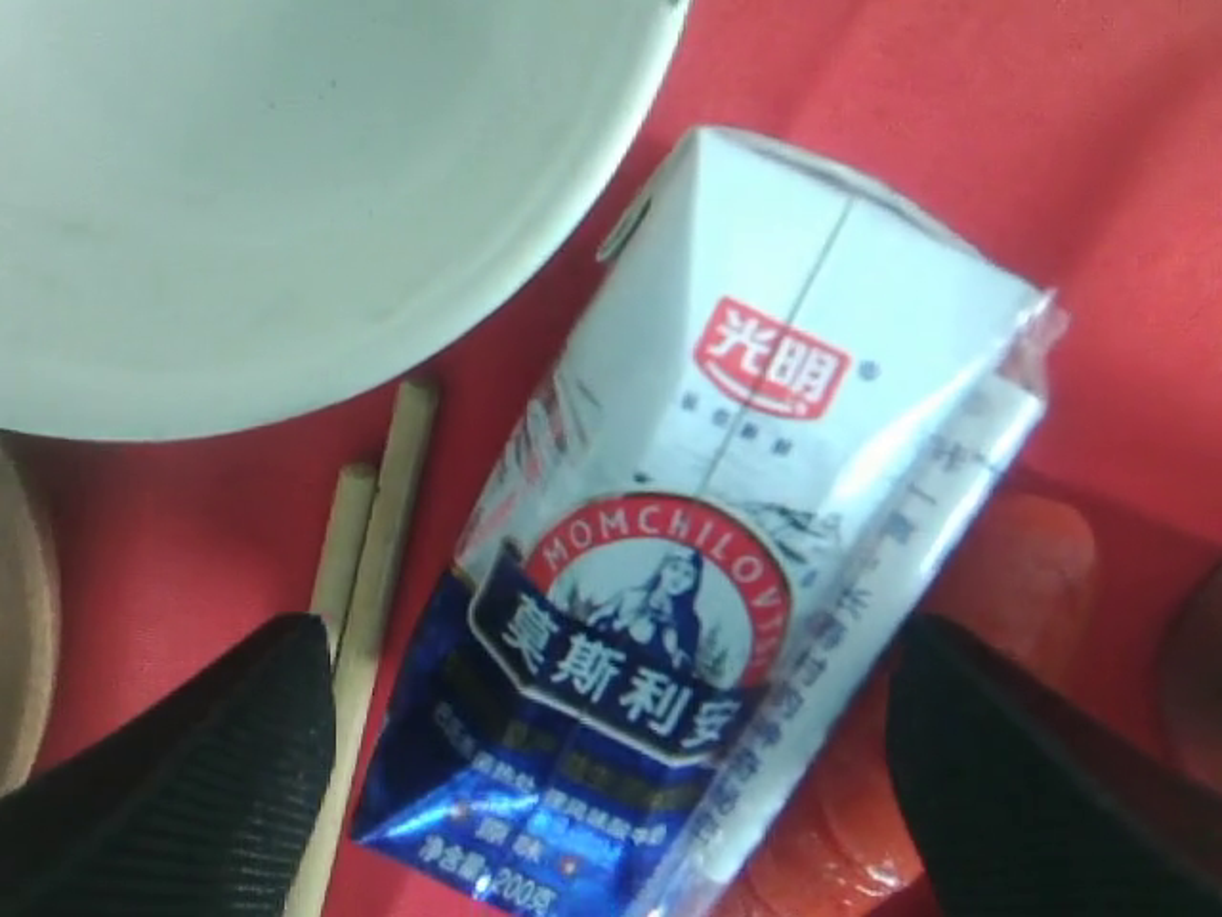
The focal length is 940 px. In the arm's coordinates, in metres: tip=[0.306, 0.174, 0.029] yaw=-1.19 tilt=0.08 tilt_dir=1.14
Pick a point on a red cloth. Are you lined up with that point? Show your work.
Red cloth: pixel (1054, 125)
Where the gripper would land: (619, 686)
Gap right in the picture ≈ 0.061 m
Gap up in the picture ≈ 0.070 m
Picture right, in the arm's axes = (cos(yaw), sin(yaw)) = (cos(-1.19), sin(-1.19)) = (0.372, -0.928)
Picture up, in the arm's axes = (-sin(yaw), cos(yaw)) = (0.928, 0.372)
Move = gap right * picture right + gap up * picture up = 0.061 * (0.372, -0.928) + 0.070 * (0.928, 0.372) = (0.088, -0.031) m
New position = tip + move = (0.306, 0.174) + (0.088, -0.031) = (0.394, 0.143) m
Length of the move = sqrt(0.088^2 + (-0.031)^2) = 0.093 m
Lined up (within 0.02 m)? 0.093 >= 0.02, so no
